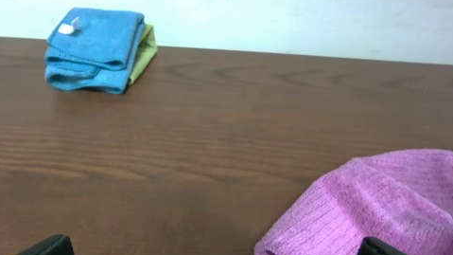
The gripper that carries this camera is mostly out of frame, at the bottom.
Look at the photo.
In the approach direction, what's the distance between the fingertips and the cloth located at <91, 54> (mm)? approx. 374 mm
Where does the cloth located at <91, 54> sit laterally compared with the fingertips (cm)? left by 17.2 cm
